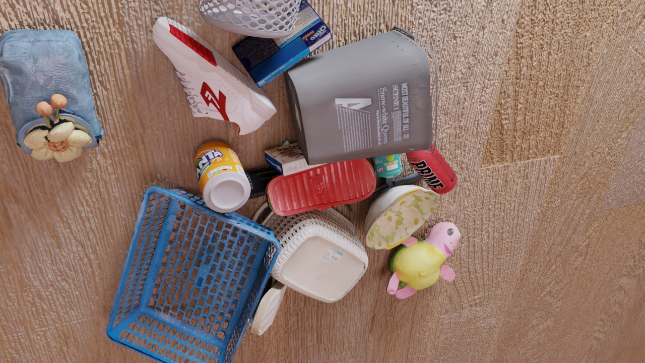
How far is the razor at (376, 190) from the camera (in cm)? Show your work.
Edges: (347, 208), (388, 183)
Real size across the line of sight ≈ 10.6 cm
Apparent size = √((388 - 347)² + (208 - 183)²) = 48 px
Focal length ≈ 460 px
Distance from the camera = focal length × real size / apparent size = 460 × 10.6 / 48 = 101.6 cm
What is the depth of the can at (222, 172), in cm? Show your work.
Edges: (206, 142), (235, 210)
Real size across the line of sight ≈ 13.0 cm
Apparent size = √((235 - 206)² + (210 - 142)²) = 74 px
Distance from the camera = focal length × real size / apparent size = 460 × 13.0 / 74 = 80.8 cm
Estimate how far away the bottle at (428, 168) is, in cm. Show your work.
Edges: (416, 150), (447, 192)
Real size across the line of sight ≈ 11.0 cm
Apparent size = √((447 - 416)² + (192 - 150)²) = 52 px
Distance from the camera = focal length × real size / apparent size = 460 × 11.0 / 52 = 97.3 cm
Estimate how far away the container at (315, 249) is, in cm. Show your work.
Edges: (274, 265), (368, 265)
Real size across the line of sight ≈ 19.9 cm
Apparent size = 368 - 274 = 94 px
Distance from the camera = focal length × real size / apparent size = 460 × 19.9 / 94 = 97.4 cm
